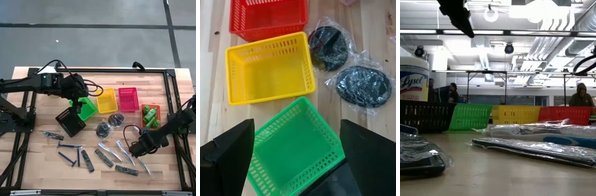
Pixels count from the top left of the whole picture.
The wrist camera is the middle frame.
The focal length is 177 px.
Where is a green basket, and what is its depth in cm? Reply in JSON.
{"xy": [294, 144], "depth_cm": 32.8}
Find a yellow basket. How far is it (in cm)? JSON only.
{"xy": [270, 67], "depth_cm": 36.7}
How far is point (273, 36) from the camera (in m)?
0.359
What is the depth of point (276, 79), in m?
0.360
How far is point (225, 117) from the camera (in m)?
0.364
